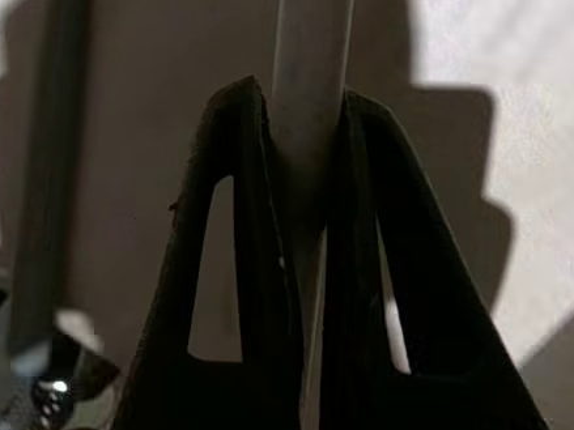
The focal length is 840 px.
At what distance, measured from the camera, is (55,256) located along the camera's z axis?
20.7 cm

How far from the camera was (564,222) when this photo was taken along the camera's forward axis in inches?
8.57

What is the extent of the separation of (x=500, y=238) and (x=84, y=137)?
0.106 metres

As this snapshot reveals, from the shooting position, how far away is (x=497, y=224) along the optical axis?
0.216 metres

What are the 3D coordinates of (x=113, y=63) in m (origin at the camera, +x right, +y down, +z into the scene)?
(-0.040, -0.035, 0.189)

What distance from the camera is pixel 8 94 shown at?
0.622ft

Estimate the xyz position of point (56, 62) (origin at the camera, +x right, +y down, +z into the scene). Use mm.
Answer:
(-53, -35, 187)

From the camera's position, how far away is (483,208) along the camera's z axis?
21.4cm

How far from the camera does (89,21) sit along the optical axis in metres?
0.185

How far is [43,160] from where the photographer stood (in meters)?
0.196

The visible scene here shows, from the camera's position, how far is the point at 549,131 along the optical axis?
8.18 inches

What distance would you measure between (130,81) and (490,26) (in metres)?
0.084

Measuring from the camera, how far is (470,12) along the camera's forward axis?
7.64 inches

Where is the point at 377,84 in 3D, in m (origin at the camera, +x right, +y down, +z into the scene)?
(0.020, -0.031, 0.198)
